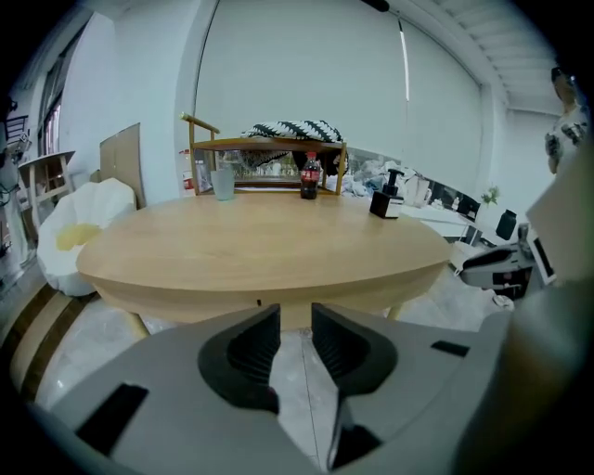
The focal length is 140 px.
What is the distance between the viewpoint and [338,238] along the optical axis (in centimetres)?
23.1

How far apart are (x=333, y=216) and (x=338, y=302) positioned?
0.227 meters

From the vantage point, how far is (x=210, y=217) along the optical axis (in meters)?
0.291

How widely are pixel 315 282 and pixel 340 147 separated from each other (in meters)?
0.604

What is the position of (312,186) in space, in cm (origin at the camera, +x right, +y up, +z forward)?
(5.8, 17.3, 46.5)

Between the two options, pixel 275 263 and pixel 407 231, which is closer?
pixel 275 263

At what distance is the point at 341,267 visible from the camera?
16.5 cm

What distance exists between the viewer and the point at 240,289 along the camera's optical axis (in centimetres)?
12.6

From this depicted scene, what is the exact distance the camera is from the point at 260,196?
1.641ft

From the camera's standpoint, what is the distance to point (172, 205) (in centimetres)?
38.7

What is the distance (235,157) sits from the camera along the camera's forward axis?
829 millimetres

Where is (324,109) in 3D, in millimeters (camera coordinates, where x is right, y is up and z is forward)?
(205, 913, 780)

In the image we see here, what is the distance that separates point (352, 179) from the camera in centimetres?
111.2

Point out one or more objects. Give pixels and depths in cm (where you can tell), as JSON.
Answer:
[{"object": "white cushion", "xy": [83, 227]}, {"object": "cola bottle", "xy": [308, 178], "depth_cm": 44.9}, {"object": "cup", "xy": [224, 182], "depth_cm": 39.5}]

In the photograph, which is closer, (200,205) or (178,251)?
(178,251)

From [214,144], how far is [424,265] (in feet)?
2.375

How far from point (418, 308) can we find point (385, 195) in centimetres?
67.7
